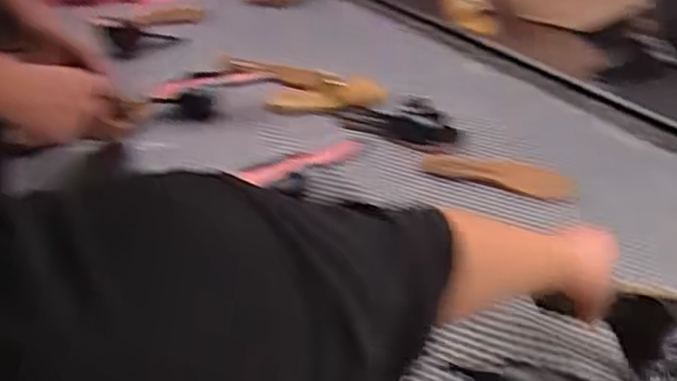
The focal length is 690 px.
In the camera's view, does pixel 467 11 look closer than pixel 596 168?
No

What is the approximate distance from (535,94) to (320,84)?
0.445m

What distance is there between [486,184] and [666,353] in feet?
1.414

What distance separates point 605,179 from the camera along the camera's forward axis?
1.429 m

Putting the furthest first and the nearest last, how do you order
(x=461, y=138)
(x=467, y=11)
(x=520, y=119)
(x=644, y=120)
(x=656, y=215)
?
(x=467, y=11), (x=520, y=119), (x=644, y=120), (x=461, y=138), (x=656, y=215)

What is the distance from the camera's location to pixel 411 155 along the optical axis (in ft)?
3.693

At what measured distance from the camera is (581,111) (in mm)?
1336

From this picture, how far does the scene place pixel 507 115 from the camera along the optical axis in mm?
1480

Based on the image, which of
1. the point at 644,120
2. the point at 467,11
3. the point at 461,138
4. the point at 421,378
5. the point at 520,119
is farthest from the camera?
the point at 467,11

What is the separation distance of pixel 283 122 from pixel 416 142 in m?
0.237

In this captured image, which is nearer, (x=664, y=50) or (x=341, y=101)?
(x=341, y=101)

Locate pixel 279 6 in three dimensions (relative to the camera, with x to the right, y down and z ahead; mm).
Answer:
(-153, -474, 1779)

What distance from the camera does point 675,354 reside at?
2.213 feet

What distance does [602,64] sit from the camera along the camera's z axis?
151.4 centimetres

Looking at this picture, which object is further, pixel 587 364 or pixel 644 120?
pixel 644 120

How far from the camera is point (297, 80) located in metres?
1.342

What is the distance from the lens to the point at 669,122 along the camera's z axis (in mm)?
1279

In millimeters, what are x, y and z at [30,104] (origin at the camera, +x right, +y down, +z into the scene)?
(-340, -95, 762)

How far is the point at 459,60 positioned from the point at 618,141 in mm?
417

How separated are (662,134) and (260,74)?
0.768 m

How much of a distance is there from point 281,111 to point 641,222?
2.054 ft

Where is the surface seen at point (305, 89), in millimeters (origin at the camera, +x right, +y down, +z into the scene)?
(-65, -196, 1339)

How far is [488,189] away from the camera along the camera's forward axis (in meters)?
1.058
